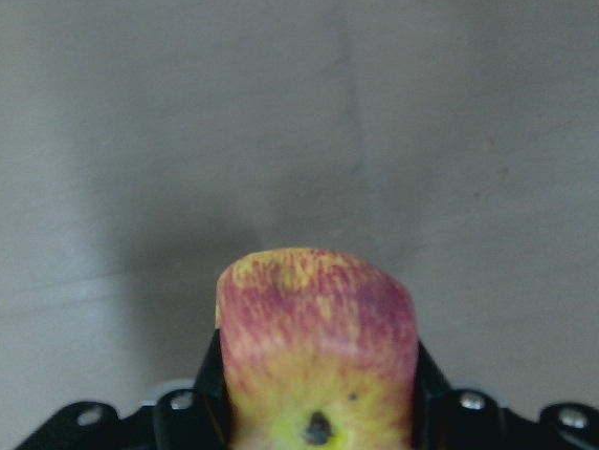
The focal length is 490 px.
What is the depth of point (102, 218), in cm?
19.6
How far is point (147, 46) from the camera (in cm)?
18.2
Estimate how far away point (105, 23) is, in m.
0.181
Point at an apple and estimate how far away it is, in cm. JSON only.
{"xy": [318, 334], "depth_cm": 11.6}
